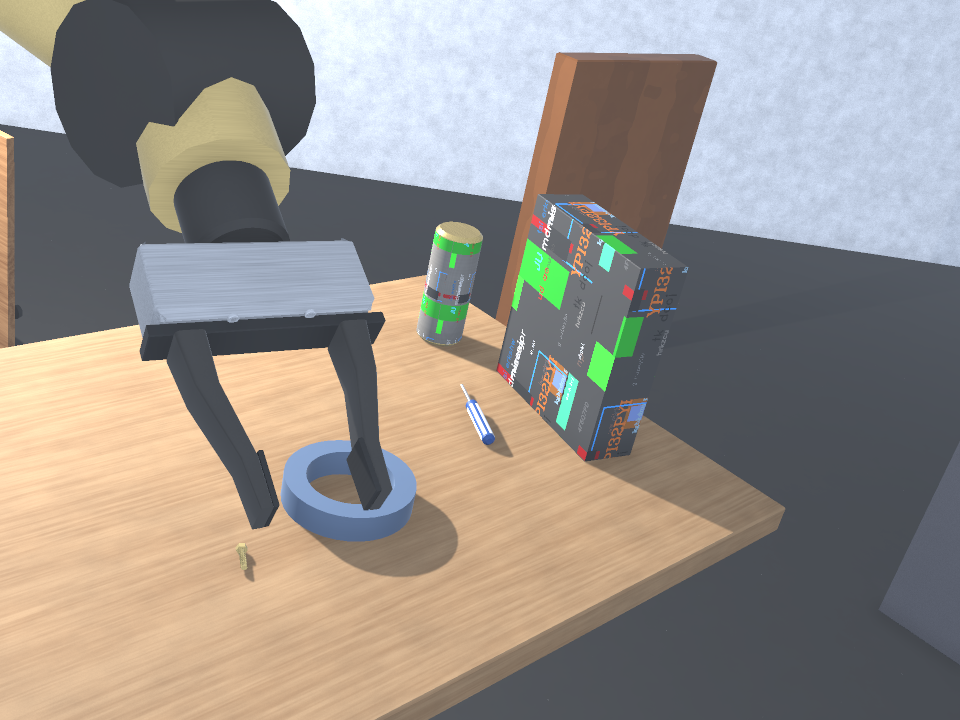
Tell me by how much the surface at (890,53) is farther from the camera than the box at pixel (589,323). 3160 millimeters
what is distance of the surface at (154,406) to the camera 977 millimeters
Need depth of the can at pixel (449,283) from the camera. 1160 millimeters
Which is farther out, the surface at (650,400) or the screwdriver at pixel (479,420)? the surface at (650,400)
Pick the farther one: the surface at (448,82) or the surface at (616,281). the surface at (448,82)
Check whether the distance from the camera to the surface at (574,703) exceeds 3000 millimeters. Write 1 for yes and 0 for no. 0
